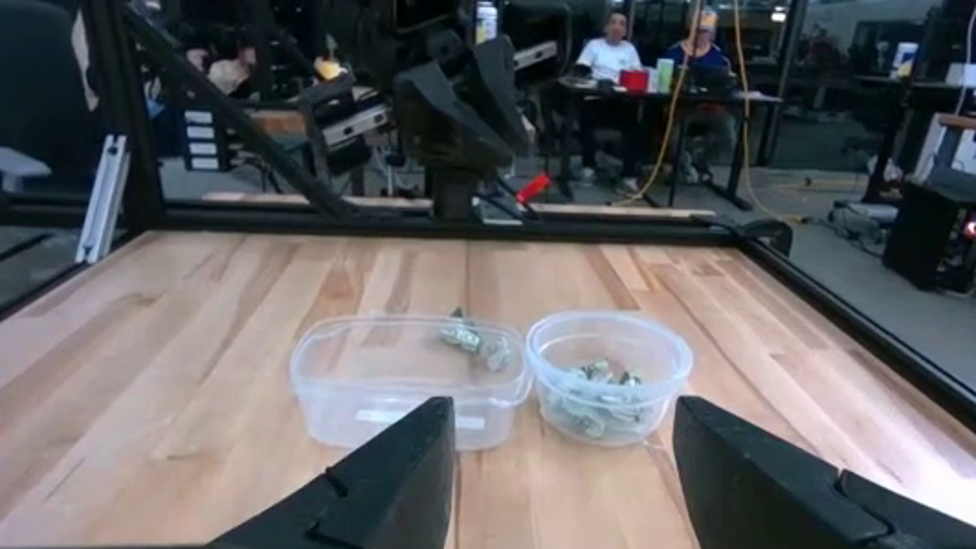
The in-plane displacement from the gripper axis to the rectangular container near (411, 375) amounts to 8.9 centimeters to the left and 12.8 centimeters down.
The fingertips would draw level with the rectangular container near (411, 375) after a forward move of 29.9 centimeters.
